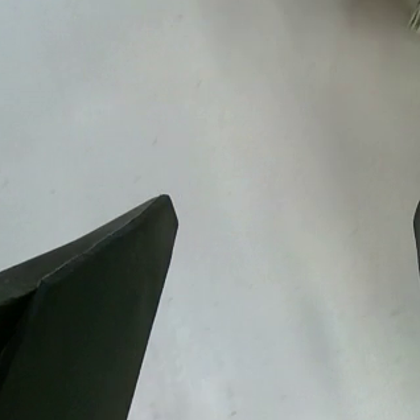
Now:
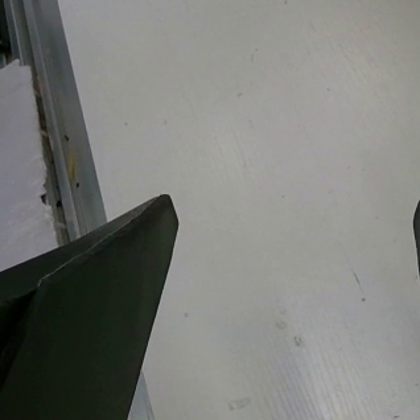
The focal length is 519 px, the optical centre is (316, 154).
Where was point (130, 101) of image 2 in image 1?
[10, 152]
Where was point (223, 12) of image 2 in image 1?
[129, 76]
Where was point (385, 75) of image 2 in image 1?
[281, 193]
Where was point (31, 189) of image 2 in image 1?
out of view
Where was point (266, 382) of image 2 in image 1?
out of view
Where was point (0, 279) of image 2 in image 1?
on the gripper
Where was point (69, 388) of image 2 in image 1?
on the gripper
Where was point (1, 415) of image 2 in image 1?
on the gripper
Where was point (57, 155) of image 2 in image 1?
out of view
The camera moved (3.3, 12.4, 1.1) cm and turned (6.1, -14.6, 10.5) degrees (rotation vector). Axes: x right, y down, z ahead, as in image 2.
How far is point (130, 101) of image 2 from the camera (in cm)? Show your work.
In image 1: (10, 152)
Lens distortion: small
Without the rotation = (10, 152) rotated by (-6.1, 14.6, -10.5) degrees = (174, 244)
Parallax in y = 244 - 101 = 143 px
Pixels from centre = 244 - 154 = 90 px
Depth = (focal length × move down - pixels from centre × move ahead) / parallax = (519 × 12.4 - 90 × 1.1) / 143 = (6435.6 - 99) / 143 = 6336.6 / 143 = 44.3 cm
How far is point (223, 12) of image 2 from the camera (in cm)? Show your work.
In image 1: (129, 76)
Lens distortion: small
Without the rotation = (129, 76) rotated by (-6.1, 14.6, -10.5) degrees = (264, 156)
Parallax in y = 156 - 12 = 144 px
Pixels from centre = 156 - 154 = 2 px
Depth = (focal length × move down - pixels from centre × move ahead) / parallax = (519 × 12.4 - 2 × 1.1) / 144 = (6435.6 - 2.2) / 144 = 6433.4 / 144 = 44.7 cm
